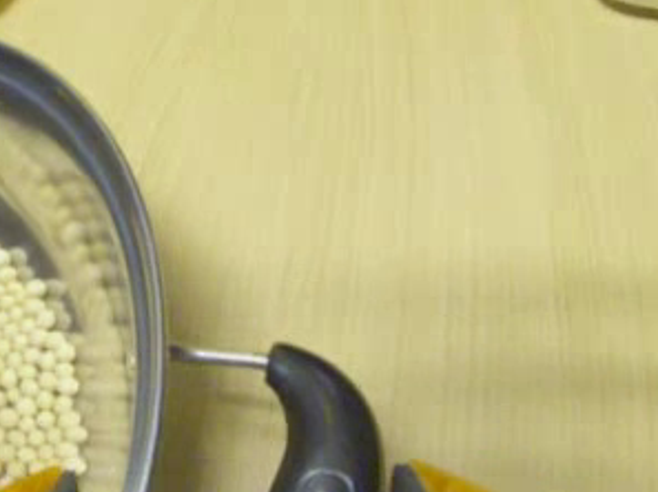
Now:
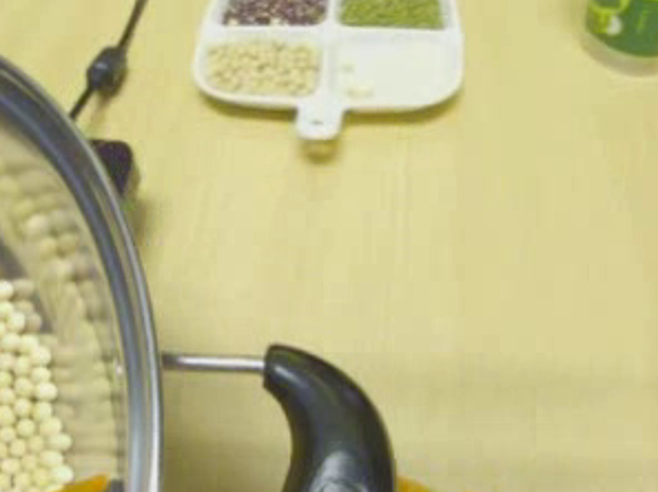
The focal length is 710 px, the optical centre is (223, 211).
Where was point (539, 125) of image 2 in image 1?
[70, 25]
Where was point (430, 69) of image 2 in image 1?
out of view
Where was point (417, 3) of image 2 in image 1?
out of view
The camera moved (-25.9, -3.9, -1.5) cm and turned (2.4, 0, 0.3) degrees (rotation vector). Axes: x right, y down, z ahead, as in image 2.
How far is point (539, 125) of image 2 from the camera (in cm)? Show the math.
Same point in image 1: (70, 25)
Lens distortion: too large to triangulate
Estimated depth ≈ 37.2 cm
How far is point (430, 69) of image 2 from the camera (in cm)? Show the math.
Same point in image 1: out of view, so can't triangulate
Estimated depth ≈ 38.9 cm
